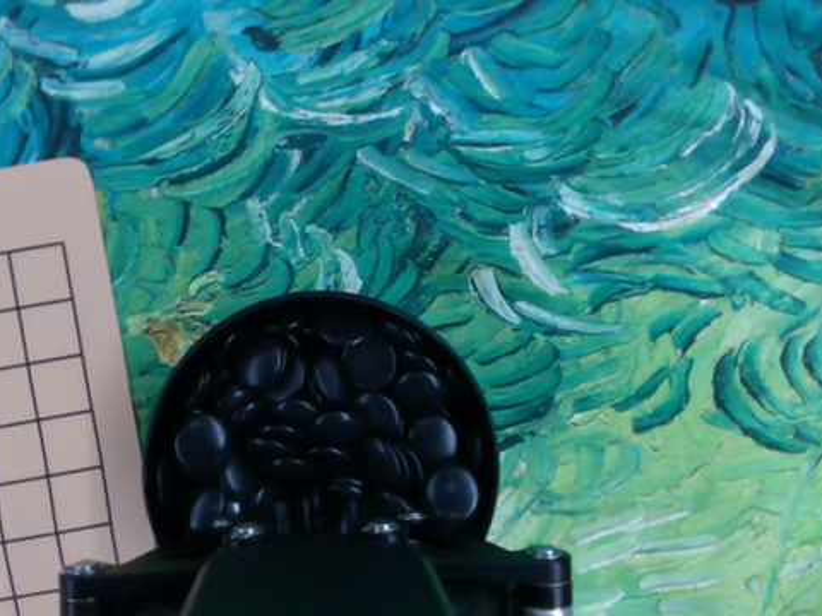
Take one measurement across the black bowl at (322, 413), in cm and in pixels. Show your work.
Real size ≈ 12.3 cm
Opposite edges: (153, 422), (487, 413)
Size in the image = sqrt((487 - 153)^2 + (422 - 413)^2) = 334 px
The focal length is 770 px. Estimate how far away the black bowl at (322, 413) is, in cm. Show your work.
Distance = focal length * real size / size in the image = 770 * 12.3 / 334 = 28.4 cm
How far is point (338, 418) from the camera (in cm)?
29.2
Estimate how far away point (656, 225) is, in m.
0.327
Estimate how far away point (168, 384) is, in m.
0.283
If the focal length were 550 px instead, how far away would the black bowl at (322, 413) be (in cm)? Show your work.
Distance = focal length * real size / size in the image = 550 * 12.3 / 334 = 20.3 cm
